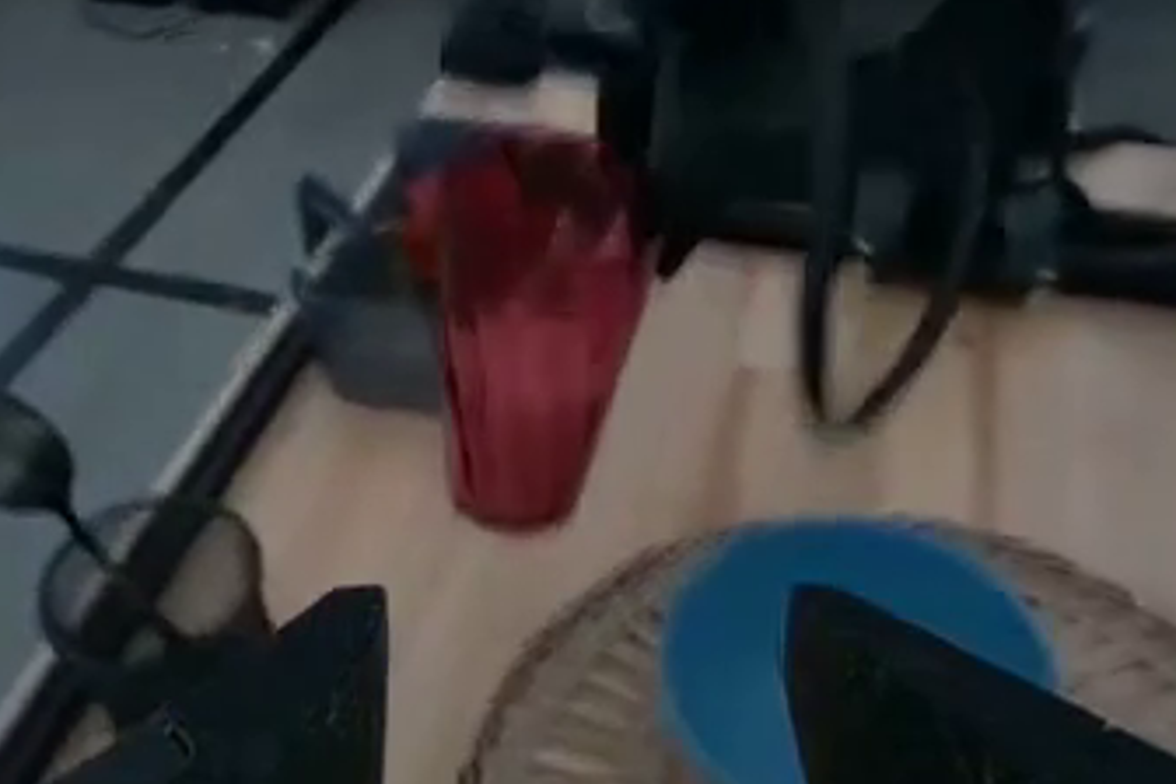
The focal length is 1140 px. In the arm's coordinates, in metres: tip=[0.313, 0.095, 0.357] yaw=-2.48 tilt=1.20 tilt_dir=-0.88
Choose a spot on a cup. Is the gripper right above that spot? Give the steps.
Cup: pixel (533, 330)
Going straight down, the gripper lands: below the picture
Error right in the picture ≈ -0.012 m
Error up in the picture ≈ 0.288 m
Picture right, in the arm's axes = (cos(yaw), sin(yaw)) = (cos(-2.48), sin(-2.48)) = (-0.789, -0.614)
Picture up, in the arm's axes = (-sin(yaw), cos(yaw)) = (0.614, -0.789)
Move = error right × picture right + error up × picture up = -0.012 × (-0.789, -0.614) + 0.288 × (0.614, -0.789) = (0.186, -0.220) m
Goal = tip + move = (0.313, 0.095) + (0.186, -0.220) = (0.499, -0.125) m
Distance to move = √(0.186² + (-0.220)²) = 0.288 m
Lined up (within 0.02 m)? 0.288 ≥ 0.02, so no
